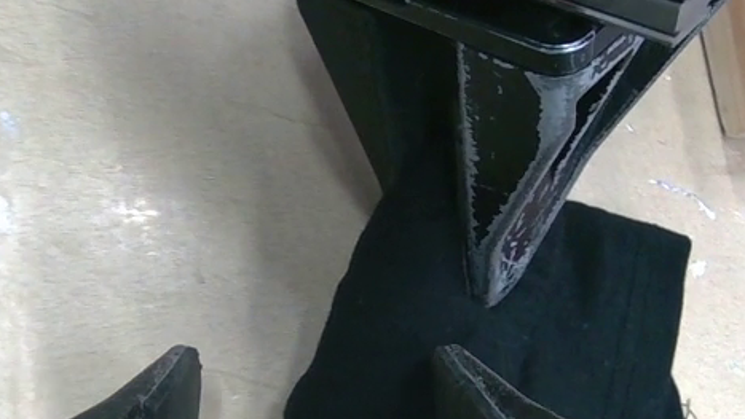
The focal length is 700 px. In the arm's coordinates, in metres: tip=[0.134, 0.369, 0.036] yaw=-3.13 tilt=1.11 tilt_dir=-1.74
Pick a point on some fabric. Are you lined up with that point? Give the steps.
Fabric: at (576, 340)
Spot straight below the gripper: (276, 368)
Gap right in the image ≈ 0.080 m
Gap up in the image ≈ 0.008 m
Image right, in the arm's axes = (cos(yaw), sin(yaw)) = (cos(-3.13), sin(-3.13)) = (-1.000, -0.012)
Image up, in the arm's axes = (-sin(yaw), cos(yaw)) = (0.012, -1.000)
Move = gap right * image right + gap up * image up = 0.080 * (-1.000, -0.012) + 0.008 * (0.012, -1.000) = (-0.080, -0.009) m
Goal = tip + move = (0.134, 0.369) + (-0.080, -0.009) = (0.054, 0.360) m
Distance to move = sqrt((-0.080)^2 + (-0.009)^2) = 0.081 m
Lined up (within 0.02 m)? 0.081 >= 0.02, so no
